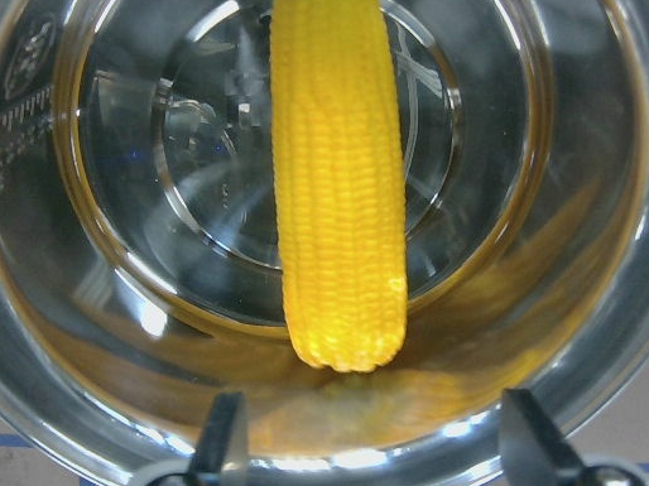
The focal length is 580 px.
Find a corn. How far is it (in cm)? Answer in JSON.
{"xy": [335, 99], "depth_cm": 19.3}
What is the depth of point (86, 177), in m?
0.240
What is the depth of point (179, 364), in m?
0.243
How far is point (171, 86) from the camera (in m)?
0.244
